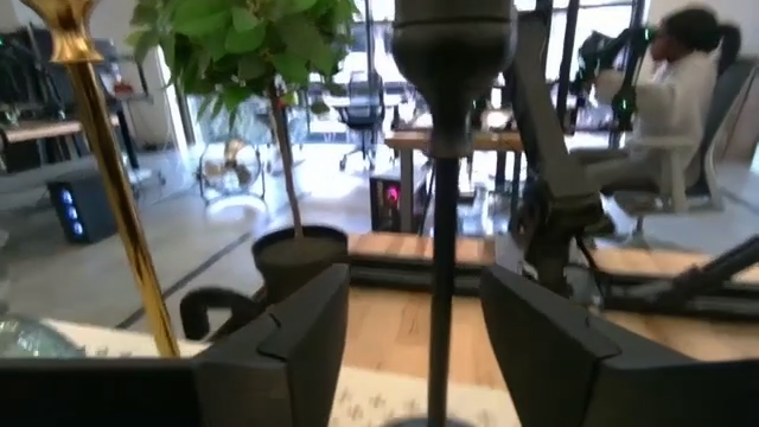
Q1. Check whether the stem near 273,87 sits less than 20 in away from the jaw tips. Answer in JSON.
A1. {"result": true}

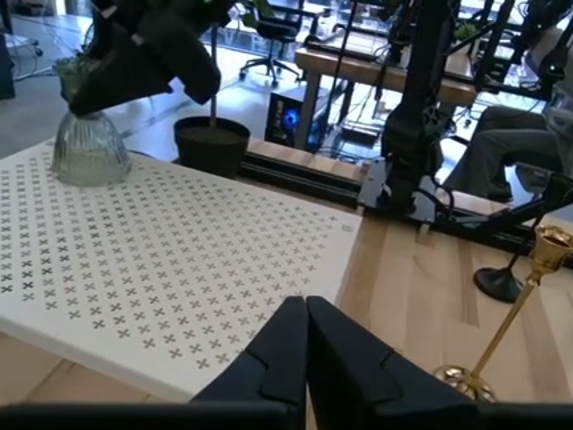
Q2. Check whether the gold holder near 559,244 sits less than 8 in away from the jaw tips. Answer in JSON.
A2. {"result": false}

